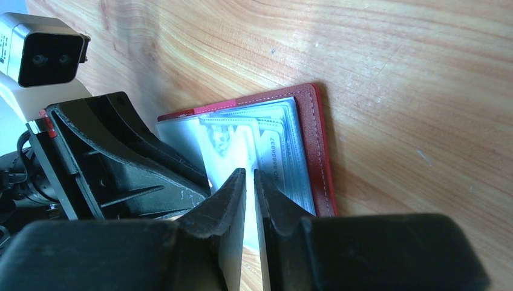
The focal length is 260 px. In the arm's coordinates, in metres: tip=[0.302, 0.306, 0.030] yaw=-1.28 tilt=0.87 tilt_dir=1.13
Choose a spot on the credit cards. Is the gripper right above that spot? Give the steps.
Credit cards: pixel (275, 156)
Where the gripper would land: (255, 169)
Gap right in the picture ≈ 0.015 m
Gap up in the picture ≈ 0.012 m
Picture right, in the arm's axes = (cos(yaw), sin(yaw)) = (cos(-1.28), sin(-1.28)) = (0.287, -0.958)
Picture up, in the arm's axes = (-sin(yaw), cos(yaw)) = (0.958, 0.287)
Move = gap right × picture right + gap up × picture up = 0.015 × (0.287, -0.958) + 0.012 × (0.958, 0.287) = (0.016, -0.011) m
New position = tip + move = (0.302, 0.306) + (0.016, -0.011) = (0.318, 0.295) m
Length of the move = √(0.016² + (-0.011)²) = 0.019 m
Lined up (within 0.02 m)? 0.019 < 0.02, so yes
